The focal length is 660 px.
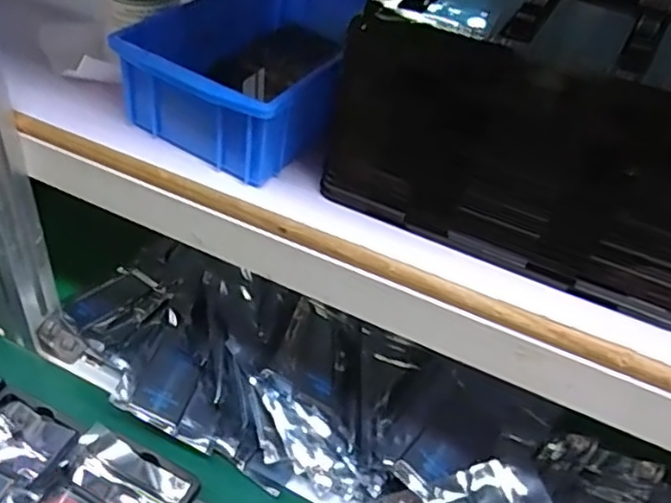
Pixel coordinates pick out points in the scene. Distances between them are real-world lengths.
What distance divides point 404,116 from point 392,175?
0.039m

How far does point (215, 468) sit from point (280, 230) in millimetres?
225

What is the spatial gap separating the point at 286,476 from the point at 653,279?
0.966 feet

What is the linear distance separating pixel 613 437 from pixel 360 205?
0.286 metres

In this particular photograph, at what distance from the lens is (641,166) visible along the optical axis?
339 mm

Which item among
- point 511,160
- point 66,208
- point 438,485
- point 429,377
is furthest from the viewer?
point 66,208

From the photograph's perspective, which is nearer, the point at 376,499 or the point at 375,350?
the point at 376,499

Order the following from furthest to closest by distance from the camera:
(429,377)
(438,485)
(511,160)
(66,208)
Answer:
(66,208)
(429,377)
(438,485)
(511,160)

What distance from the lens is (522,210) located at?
378mm

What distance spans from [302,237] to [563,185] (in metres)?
0.147

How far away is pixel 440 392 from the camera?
1.793 feet

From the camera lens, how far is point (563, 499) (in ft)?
1.669

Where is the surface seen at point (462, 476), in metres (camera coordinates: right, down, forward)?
(0.093, 0.167, 0.499)

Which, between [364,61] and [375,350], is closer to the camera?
[364,61]

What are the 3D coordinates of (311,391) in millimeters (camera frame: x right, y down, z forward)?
(-20, 111, 522)

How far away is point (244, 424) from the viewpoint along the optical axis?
0.527 meters

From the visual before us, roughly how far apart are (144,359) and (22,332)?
0.120 metres

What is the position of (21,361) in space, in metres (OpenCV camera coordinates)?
(-0.300, 0.105, 0.594)

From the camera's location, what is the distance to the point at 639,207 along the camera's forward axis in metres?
0.353

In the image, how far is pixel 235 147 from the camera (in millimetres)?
413

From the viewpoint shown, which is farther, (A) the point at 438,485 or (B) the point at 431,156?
(A) the point at 438,485

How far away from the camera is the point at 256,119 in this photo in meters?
0.390

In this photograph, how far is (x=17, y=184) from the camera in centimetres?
47.2
